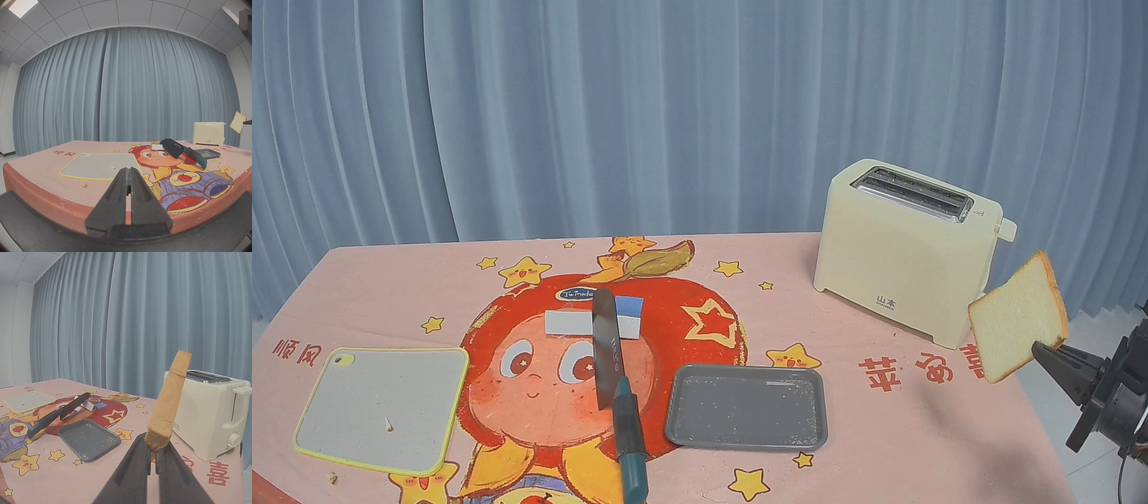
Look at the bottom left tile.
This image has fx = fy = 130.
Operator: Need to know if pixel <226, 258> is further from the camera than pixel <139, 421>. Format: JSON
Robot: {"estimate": true}
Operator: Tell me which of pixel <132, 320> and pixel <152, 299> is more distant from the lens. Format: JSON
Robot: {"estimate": "pixel <132, 320>"}
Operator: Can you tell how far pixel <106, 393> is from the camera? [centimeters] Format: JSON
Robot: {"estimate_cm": 70.1}
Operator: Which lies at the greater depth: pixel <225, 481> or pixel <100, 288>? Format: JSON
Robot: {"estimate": "pixel <100, 288>"}
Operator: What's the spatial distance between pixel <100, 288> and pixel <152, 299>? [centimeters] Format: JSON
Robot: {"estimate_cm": 73.8}
